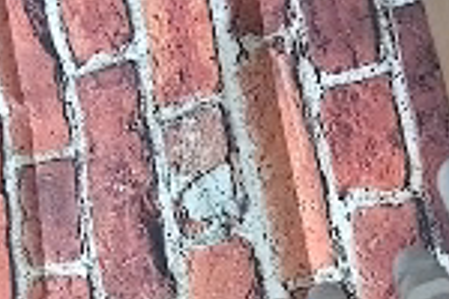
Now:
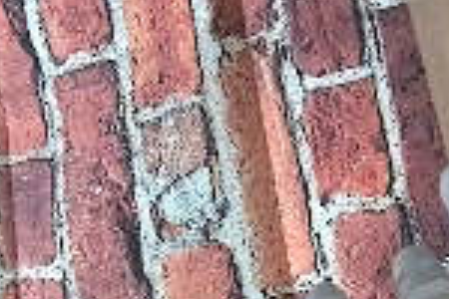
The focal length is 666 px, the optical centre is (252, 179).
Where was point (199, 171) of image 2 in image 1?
[219, 168]
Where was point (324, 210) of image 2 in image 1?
[343, 205]
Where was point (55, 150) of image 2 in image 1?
[78, 150]
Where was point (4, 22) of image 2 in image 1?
[26, 24]
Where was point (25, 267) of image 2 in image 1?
[51, 264]
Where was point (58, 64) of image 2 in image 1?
[80, 64]
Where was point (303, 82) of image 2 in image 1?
[321, 79]
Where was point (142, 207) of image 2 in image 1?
[164, 204]
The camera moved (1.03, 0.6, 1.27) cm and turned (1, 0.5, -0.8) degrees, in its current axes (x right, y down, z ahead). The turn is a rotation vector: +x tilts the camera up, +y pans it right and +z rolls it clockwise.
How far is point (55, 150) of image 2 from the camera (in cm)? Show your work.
Same point in image 1: (78, 150)
Lens distortion: small
Without the rotation = (78, 150) rotated by (-1, -0.5, 0.8) degrees = (72, 159)
Shift in x = 72 - 55 = 17 px
Pixels from centre = 72 - 252 = -180 px
Depth = (focal length * move right - pixels from centre * move ahead) / shift = (666 * 1.03 - (-180) * 1.27) / 17 = (685.98 - (-228.6)) / 17 = 914.58 / 17 = 53.8 cm
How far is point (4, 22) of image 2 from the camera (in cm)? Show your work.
Same point in image 1: (26, 24)
Lens distortion: small, but non-square pixels can throw off triangulation
Depth: about 56.1 cm
